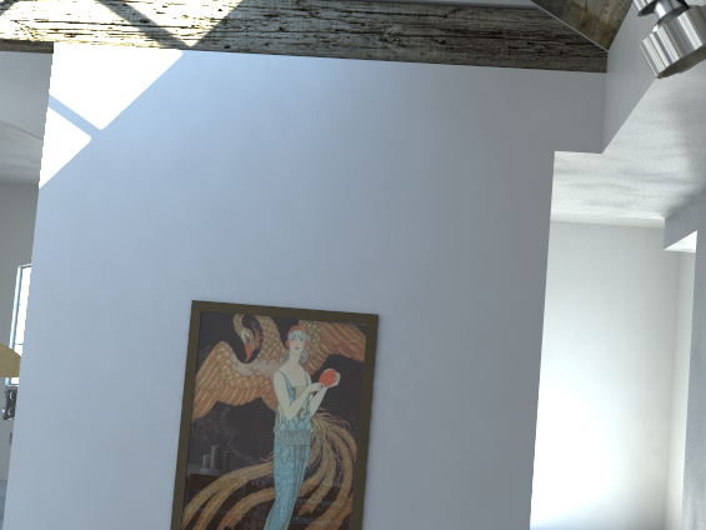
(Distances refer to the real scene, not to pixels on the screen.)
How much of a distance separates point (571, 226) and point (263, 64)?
6.72 m

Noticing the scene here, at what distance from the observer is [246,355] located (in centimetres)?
431

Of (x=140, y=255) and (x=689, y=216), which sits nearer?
(x=140, y=255)

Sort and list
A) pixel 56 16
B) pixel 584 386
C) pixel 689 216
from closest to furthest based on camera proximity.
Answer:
pixel 56 16 → pixel 689 216 → pixel 584 386

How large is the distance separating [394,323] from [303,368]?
394mm

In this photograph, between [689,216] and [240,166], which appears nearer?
[240,166]

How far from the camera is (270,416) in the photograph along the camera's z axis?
4.28 metres

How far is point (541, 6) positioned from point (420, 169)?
794 mm

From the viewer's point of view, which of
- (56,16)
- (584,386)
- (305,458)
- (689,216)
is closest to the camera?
(305,458)

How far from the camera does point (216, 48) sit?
4468 millimetres

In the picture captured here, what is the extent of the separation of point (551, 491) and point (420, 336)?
21.8ft

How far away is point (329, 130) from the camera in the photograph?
172 inches

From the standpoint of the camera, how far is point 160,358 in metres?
4.34

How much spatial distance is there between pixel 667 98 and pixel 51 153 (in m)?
2.42

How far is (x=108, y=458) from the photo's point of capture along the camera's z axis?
4319 mm

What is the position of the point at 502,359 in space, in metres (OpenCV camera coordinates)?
(0.57, 0.36, 4.24)

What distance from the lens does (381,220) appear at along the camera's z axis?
4327mm

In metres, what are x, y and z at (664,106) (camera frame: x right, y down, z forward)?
(0.98, -0.50, 3.51)

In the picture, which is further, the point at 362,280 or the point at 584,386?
the point at 584,386

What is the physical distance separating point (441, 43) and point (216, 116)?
941 mm

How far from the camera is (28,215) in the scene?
11.1 metres

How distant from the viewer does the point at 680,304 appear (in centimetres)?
1032

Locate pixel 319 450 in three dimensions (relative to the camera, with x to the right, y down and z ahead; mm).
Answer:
(-130, 713, 4251)
